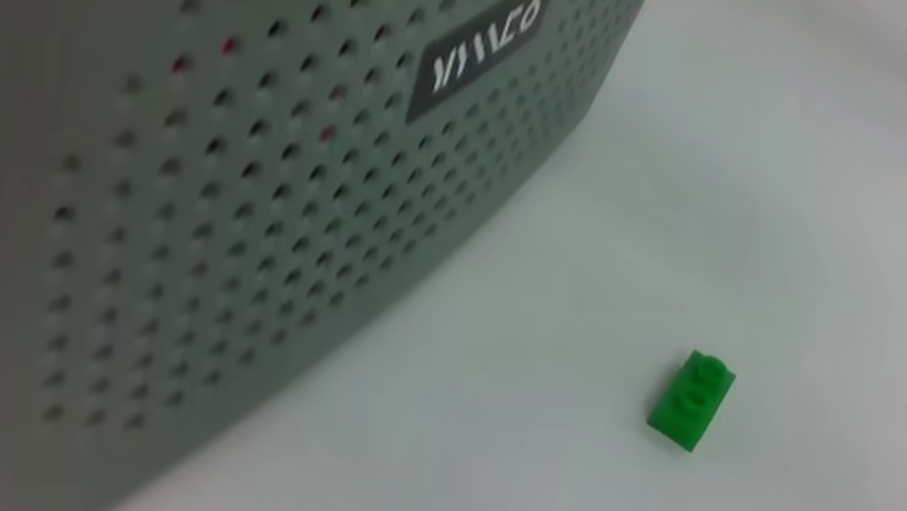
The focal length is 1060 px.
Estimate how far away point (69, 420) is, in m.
0.203
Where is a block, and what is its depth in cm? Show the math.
Pixel: (692, 398)
Edge pixels: (668, 383), (716, 413)
Span in pixels = sqrt((716 - 668)**2 + (413 - 383)**2) = 57 px
Real span ~ 1.6 cm
Distance from the camera = focal length * real span / span in pixels = 1060 * 1.6 / 57 = 29.8 cm
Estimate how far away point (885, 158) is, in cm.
46.0
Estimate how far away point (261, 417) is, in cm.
28.1
